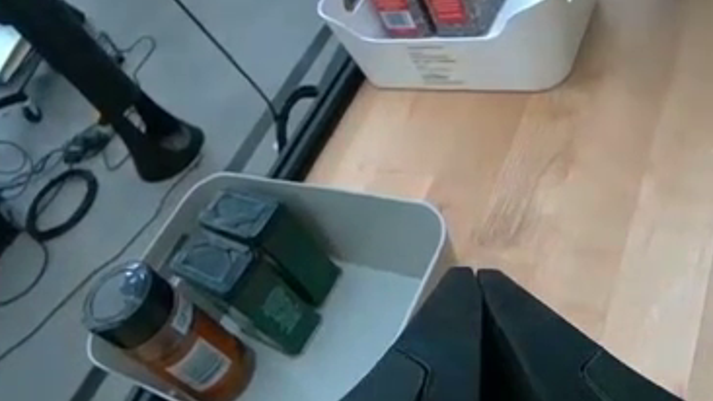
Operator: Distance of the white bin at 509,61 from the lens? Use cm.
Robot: I'd estimate 45 centimetres.
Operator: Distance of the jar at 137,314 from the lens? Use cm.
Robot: I'd estimate 33 centimetres.
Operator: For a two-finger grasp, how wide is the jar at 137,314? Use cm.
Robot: 4 centimetres
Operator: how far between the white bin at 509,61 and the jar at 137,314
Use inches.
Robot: That's roughly 11 inches.
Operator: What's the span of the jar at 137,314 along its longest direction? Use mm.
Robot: Around 110 millimetres, longest side.
